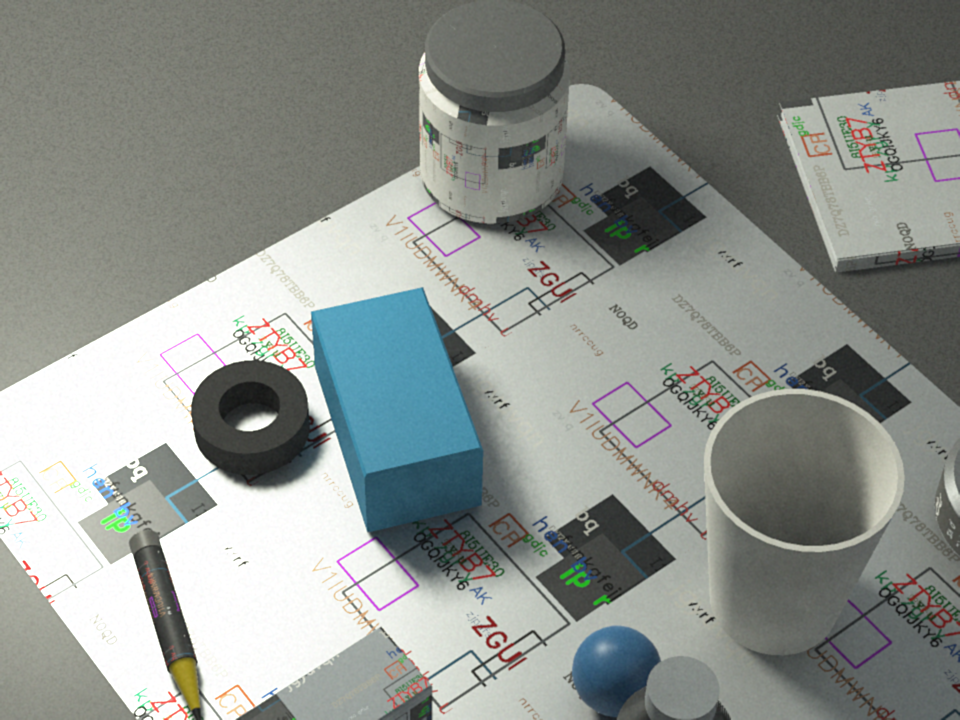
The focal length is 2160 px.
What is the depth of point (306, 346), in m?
1.167
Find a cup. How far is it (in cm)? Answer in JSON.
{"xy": [797, 497], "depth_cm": 105.8}
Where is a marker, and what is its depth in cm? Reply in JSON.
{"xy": [167, 615], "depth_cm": 104.2}
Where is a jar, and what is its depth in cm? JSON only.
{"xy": [493, 111], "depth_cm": 115.1}
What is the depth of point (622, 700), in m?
1.001
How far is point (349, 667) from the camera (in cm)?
100.0
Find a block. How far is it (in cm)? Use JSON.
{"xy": [397, 409], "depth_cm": 107.8}
